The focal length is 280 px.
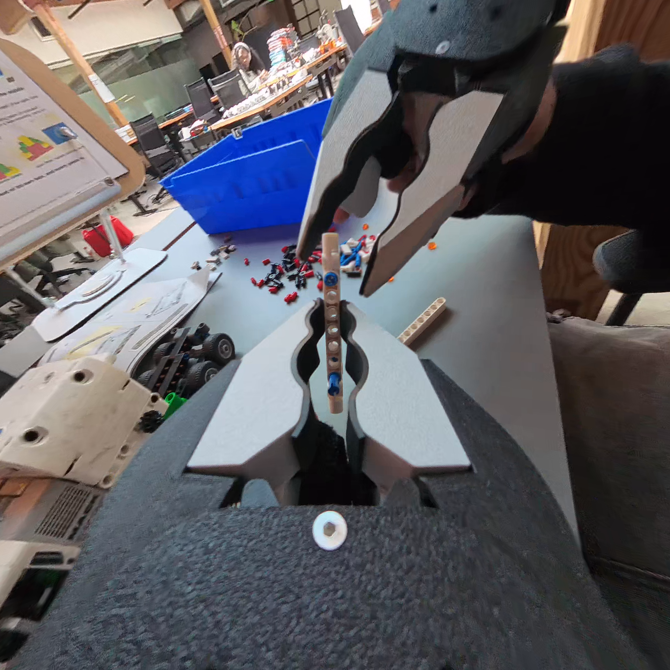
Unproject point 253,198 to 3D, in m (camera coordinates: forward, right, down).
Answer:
(0.415, -0.120, -0.202)

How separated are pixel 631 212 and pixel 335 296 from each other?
24.1 centimetres

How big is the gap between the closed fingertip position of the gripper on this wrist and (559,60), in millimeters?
811

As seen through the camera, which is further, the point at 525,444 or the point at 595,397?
the point at 595,397

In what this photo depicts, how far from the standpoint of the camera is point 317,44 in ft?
12.259

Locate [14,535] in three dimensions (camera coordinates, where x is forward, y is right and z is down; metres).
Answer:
(0.121, -0.138, 0.086)

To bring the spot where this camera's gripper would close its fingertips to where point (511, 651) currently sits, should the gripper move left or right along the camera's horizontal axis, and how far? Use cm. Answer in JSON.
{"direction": "right", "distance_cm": 2.4}

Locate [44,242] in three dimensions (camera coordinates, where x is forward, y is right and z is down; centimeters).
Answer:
(37.6, -38.8, -12.4)

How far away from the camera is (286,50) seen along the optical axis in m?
3.799

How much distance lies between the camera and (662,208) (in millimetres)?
200

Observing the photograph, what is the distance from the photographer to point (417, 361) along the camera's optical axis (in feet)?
0.314

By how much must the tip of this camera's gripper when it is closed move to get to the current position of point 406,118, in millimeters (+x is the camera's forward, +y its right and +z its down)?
(10, 41, -111)

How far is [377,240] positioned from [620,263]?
0.261 meters

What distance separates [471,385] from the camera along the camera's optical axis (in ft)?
0.586

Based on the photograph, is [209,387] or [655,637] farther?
[655,637]

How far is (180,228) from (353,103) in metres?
0.583

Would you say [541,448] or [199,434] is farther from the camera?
[541,448]

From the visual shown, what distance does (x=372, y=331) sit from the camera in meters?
0.112

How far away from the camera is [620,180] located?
19.2cm

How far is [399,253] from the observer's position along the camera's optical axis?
13.5cm

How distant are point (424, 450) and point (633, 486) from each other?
282 mm

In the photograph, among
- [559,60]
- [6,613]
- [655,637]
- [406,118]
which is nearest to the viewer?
[6,613]

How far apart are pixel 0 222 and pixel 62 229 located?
5.6cm

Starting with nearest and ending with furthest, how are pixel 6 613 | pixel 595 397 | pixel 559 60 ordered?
pixel 6 613
pixel 595 397
pixel 559 60

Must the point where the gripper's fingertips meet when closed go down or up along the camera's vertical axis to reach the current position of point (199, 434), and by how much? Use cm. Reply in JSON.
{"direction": "down", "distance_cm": 4.0}

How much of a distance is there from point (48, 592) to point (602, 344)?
17.86 inches

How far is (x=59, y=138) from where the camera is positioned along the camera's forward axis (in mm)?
396
